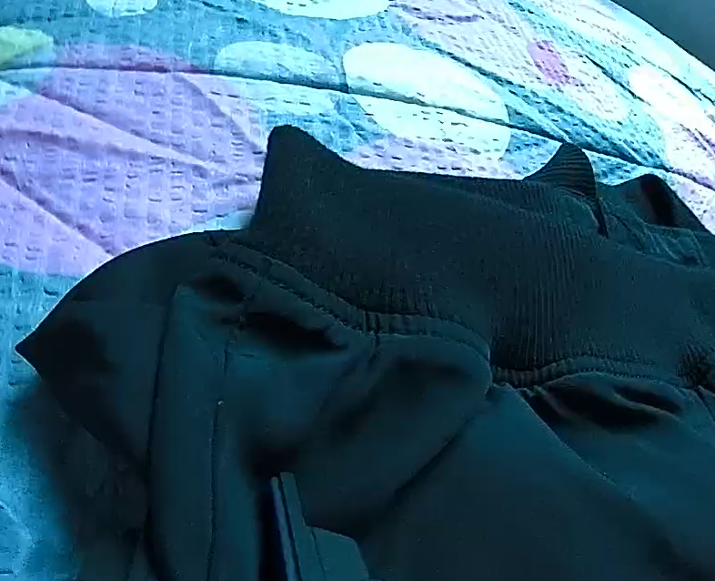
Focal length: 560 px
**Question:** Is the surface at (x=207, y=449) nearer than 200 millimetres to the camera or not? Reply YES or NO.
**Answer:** YES.

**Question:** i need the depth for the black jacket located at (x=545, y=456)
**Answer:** Roughly 142 millimetres.

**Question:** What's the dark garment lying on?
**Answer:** A patterned bedspread

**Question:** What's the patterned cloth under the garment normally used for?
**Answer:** It's normally used to cover a bed.

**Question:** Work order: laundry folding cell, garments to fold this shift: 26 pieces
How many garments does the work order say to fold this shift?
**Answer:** The work order says 26 pieces.

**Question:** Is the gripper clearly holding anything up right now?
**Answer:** No, nothing is visibly lifted; the dark gripper tip at the bottom is just over or against the dark fabric.

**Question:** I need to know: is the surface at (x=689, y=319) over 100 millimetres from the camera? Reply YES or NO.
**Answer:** YES.

